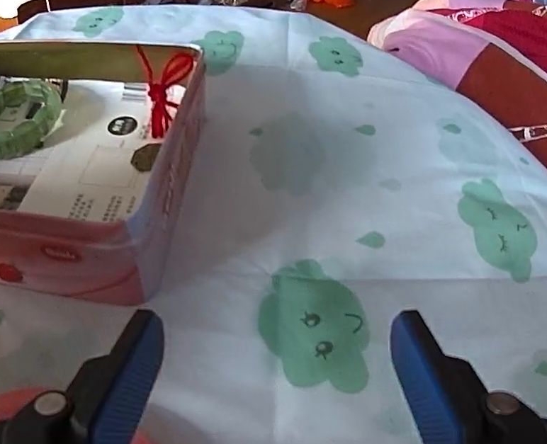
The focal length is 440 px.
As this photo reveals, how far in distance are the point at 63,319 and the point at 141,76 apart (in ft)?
0.531

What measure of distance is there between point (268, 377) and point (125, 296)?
0.212 feet

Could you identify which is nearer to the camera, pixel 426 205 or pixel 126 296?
pixel 126 296

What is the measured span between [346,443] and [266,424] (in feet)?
0.097

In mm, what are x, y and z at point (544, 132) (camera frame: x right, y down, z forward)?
(302, -97, 409)

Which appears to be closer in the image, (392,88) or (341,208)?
(341,208)

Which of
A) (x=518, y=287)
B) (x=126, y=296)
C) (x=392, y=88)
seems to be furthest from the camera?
(x=392, y=88)

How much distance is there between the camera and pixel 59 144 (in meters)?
0.232

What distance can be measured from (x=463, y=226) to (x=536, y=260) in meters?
0.045

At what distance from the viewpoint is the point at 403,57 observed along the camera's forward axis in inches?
20.16

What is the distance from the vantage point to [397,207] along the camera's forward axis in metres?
0.221

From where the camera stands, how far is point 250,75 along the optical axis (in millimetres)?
298

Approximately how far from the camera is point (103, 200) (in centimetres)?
20.8

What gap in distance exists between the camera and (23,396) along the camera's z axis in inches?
5.09

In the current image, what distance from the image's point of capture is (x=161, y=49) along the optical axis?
23.8 centimetres

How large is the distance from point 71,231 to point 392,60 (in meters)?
0.289

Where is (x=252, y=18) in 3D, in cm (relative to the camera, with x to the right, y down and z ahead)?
(-1.9, -18.1, 35.7)

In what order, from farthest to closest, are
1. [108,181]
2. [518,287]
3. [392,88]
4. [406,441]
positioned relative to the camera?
1. [392,88]
2. [108,181]
3. [518,287]
4. [406,441]

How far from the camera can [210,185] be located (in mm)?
224

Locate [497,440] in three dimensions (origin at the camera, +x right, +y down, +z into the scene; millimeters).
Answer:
(41, 41, 66)

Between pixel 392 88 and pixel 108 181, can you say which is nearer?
pixel 108 181

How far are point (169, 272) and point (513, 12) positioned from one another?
78.5cm

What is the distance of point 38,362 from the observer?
147 mm
